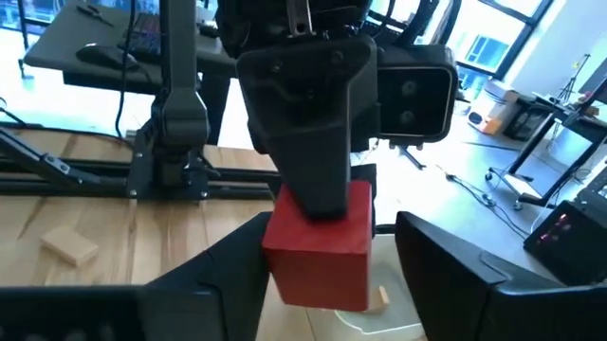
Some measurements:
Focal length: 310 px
[INFO] the red block located at x=318, y=243 depth (from camera): 92 mm
[INFO] the spot at pixel x=95, y=264 depth (from camera): 389 mm
[INFO] more distant of the spot at pixel x=44, y=171 / the spot at pixel x=93, y=17: the spot at pixel x=93, y=17
[INFO] the spot at pixel x=37, y=314 camera distance: 36 mm
[INFO] depth reading for the spot at pixel x=410, y=73: 162 mm
[INFO] depth at the spot at pixel x=397, y=272: 539 mm
